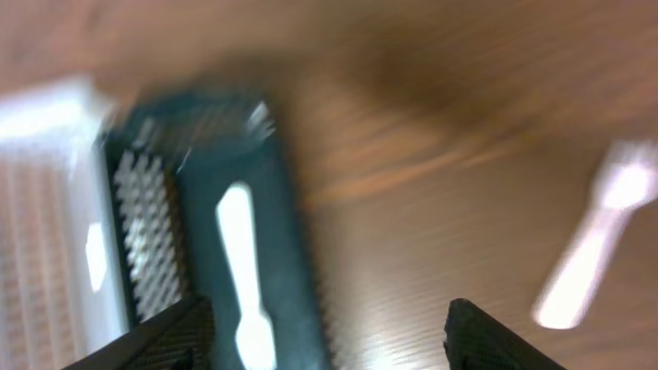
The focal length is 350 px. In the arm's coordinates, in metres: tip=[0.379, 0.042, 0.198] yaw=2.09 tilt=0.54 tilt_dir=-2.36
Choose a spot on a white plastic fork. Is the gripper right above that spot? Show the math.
White plastic fork: pixel (636, 169)
Where the gripper would land: (366, 258)
Gap right in the image ≈ 0.213 m
Gap up in the image ≈ 0.074 m
Image right, in the arm's axes = (cos(yaw), sin(yaw)) = (cos(2.09), sin(2.09)) = (-0.496, 0.868)
Image up, in the arm's axes = (-sin(yaw), cos(yaw)) = (-0.868, -0.496)
Move = gap right · image right + gap up · image up = 0.213 · (-0.496, 0.868) + 0.074 · (-0.868, -0.496) = (-0.170, 0.148) m
New position = tip + move = (0.379, 0.042) + (-0.170, 0.148) = (0.209, 0.190) m
Distance to move = √((-0.170)² + 0.148²) = 0.225 m
Lined up (within 0.02 m)? 0.225 ≥ 0.02, so no
